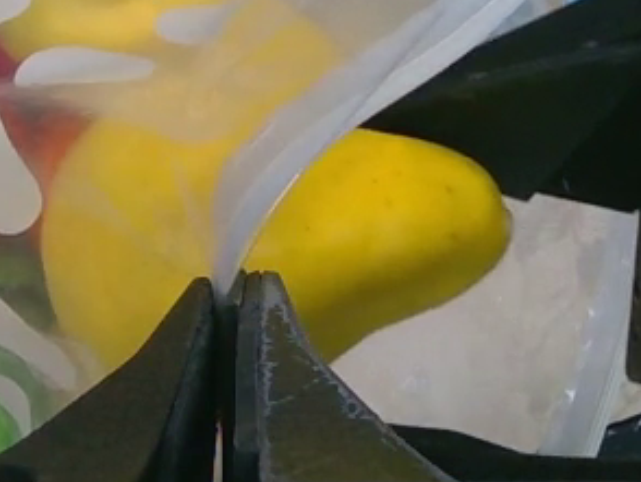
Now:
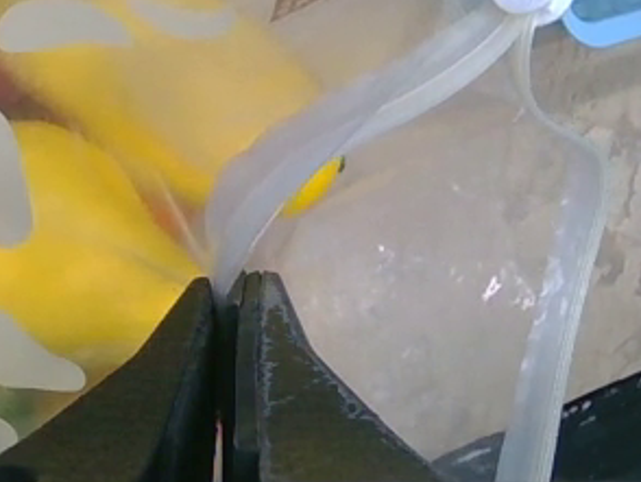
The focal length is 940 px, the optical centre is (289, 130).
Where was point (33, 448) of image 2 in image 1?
on the gripper
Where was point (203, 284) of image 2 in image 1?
on the gripper
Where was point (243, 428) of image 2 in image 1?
on the gripper
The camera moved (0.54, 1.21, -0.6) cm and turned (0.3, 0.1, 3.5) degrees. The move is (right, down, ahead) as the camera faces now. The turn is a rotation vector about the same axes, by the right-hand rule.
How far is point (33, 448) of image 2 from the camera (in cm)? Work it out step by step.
Match in image 1: it moves with the camera, so can't triangulate
Estimated depth: about 8.0 cm
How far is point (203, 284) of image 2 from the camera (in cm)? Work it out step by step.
Match in image 1: it moves with the camera, so can't triangulate
Estimated depth: about 13.5 cm
